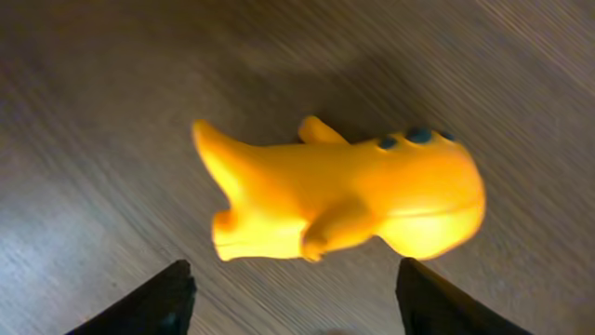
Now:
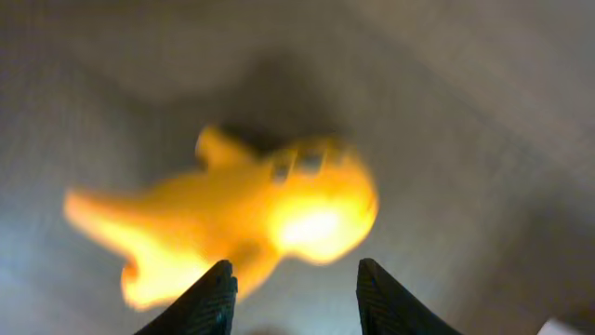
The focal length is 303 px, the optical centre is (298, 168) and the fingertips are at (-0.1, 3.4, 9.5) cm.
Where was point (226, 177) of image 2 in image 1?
[329, 149]
